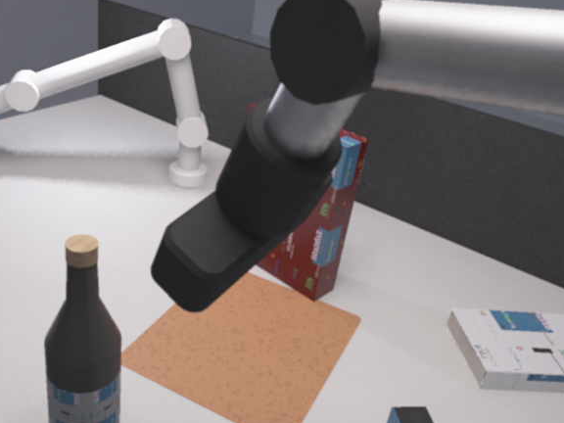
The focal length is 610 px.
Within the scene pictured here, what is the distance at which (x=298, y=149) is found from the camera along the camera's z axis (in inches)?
13.70

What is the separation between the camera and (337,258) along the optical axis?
101.6cm

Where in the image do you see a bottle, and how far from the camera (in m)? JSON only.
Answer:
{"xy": [83, 363], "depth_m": 0.564}

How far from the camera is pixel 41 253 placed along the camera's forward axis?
3.350 feet

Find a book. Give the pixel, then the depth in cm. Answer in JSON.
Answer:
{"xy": [531, 352], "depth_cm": 93.6}

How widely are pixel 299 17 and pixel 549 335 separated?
0.85 metres

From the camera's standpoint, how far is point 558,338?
0.98m

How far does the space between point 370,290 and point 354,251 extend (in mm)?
124

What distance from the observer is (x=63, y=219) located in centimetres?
112.3

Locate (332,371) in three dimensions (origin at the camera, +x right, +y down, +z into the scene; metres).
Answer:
(0.072, 0.230, 0.883)

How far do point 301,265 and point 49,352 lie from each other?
0.51m

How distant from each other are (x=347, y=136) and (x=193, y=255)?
58.3 centimetres

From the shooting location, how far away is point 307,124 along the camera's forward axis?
332 millimetres

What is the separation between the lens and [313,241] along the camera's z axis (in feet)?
3.21

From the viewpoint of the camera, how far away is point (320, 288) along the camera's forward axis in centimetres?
101.5

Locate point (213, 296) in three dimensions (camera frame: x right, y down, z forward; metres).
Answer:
(-0.045, 0.056, 0.399)
